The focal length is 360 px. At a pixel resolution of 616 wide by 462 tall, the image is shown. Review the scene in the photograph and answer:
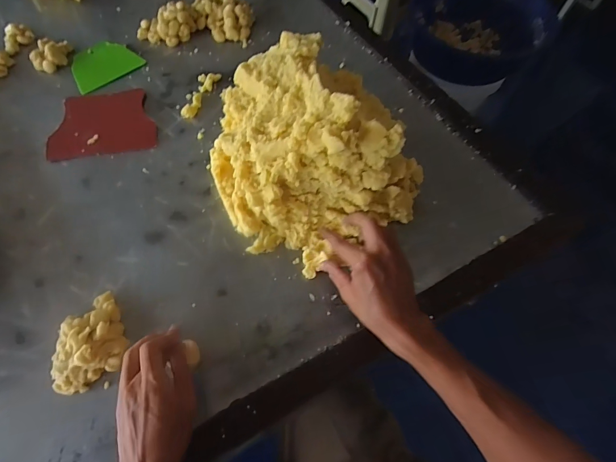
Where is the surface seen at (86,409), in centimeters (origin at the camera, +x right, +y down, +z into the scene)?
(-24.8, 20.0, 38.5)

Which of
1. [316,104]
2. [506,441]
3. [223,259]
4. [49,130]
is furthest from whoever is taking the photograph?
[49,130]

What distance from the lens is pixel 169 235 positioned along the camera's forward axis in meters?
0.492

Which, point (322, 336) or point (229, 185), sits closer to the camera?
point (322, 336)

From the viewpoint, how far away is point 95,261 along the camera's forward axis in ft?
1.544

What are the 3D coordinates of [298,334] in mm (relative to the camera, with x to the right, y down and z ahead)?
(-13, 127, 445)

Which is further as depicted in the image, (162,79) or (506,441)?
(162,79)

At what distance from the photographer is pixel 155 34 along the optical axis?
675 mm

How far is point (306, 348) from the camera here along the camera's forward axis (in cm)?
43.6

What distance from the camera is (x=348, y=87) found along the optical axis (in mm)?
516

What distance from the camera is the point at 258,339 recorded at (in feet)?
1.433

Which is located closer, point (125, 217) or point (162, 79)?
point (125, 217)

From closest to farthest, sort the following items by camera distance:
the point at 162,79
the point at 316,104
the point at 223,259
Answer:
the point at 316,104
the point at 223,259
the point at 162,79

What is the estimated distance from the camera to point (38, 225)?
48.8 centimetres

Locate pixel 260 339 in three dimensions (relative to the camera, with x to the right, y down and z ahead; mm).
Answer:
(-59, 133, 437)

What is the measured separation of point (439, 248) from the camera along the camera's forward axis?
1.723 ft

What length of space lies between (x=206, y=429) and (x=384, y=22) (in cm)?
183.4

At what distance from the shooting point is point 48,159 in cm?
53.7

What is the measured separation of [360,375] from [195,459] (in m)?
0.261

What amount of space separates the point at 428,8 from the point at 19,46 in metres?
1.202

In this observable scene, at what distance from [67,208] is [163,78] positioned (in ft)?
0.950

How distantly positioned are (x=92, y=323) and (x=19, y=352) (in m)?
0.105

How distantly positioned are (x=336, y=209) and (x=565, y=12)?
2.163 m
